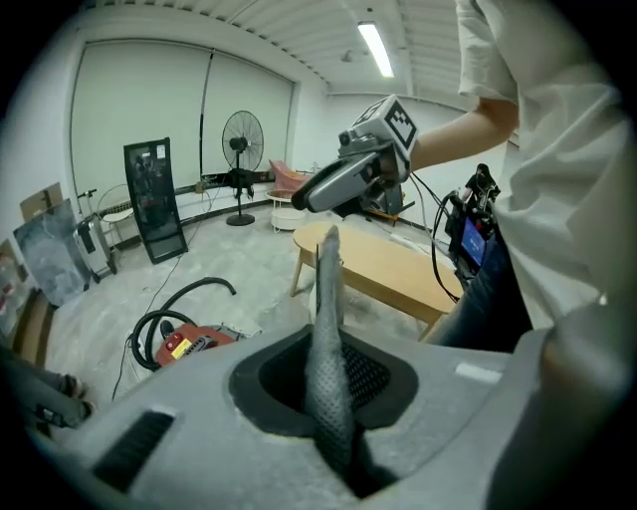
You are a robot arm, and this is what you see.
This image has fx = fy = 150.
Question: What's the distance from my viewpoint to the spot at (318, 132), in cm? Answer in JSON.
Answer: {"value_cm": 315.2}

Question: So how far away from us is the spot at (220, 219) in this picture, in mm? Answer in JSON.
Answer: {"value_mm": 2013}

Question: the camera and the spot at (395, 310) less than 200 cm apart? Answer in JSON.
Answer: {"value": true}

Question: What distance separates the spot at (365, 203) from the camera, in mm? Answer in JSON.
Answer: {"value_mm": 232}

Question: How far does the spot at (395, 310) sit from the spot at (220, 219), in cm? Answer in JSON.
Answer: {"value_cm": 248.0}

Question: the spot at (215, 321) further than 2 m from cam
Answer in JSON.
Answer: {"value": false}

